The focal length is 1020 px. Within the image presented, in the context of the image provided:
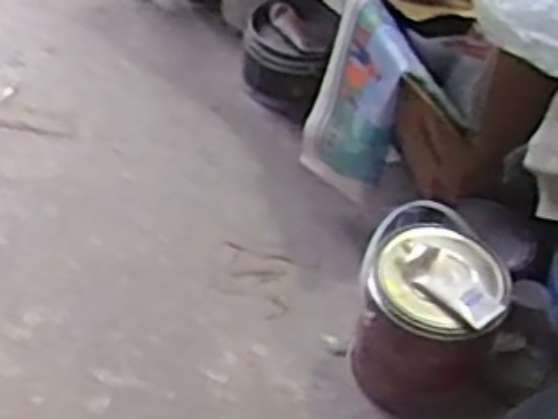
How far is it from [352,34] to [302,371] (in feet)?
1.327

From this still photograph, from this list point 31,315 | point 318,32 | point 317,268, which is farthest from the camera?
point 318,32

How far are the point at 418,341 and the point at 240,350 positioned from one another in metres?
0.219

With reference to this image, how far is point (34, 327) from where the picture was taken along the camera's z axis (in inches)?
46.33

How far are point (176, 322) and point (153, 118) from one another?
355mm

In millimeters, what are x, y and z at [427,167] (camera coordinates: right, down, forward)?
(199, -56, 1365)

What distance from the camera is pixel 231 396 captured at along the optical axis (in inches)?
45.77

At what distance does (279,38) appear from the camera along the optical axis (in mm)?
1500

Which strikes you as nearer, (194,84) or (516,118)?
(516,118)

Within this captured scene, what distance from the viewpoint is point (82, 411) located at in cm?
111.9

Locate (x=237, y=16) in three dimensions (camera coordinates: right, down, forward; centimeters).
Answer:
(-6.9, -31.9, 169.1)

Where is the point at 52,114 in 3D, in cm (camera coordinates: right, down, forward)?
(-31.7, -13.3, 143.3)

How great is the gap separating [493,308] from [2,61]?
0.838m

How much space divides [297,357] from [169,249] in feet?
0.725

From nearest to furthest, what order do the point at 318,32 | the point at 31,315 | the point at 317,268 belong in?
1. the point at 31,315
2. the point at 317,268
3. the point at 318,32

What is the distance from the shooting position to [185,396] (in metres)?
1.148

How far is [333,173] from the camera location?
1.324 meters

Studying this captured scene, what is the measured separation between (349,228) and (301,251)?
2.93 inches

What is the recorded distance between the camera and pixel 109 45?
5.077ft

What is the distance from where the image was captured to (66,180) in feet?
4.484

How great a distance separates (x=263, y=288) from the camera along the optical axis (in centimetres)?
127.8

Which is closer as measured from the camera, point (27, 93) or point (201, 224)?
point (201, 224)

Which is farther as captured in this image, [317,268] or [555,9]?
[317,268]
